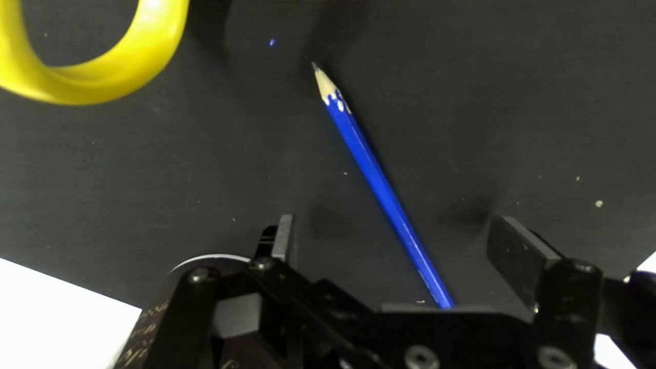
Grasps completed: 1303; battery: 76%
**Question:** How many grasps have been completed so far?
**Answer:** 1303 grasps

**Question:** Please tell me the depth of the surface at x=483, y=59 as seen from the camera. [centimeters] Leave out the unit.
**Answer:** 13.2

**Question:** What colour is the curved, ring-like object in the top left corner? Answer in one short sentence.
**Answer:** The curved object is yellow.

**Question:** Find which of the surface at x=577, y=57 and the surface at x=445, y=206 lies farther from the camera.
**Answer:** surface at x=445, y=206

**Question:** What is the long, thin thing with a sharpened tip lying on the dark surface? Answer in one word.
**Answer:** Pencil

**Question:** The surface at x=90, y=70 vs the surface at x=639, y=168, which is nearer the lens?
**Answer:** surface at x=90, y=70

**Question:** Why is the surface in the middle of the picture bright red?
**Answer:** It isn't red; it's dark grey or black.

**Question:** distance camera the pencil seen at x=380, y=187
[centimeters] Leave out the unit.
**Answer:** 15.5

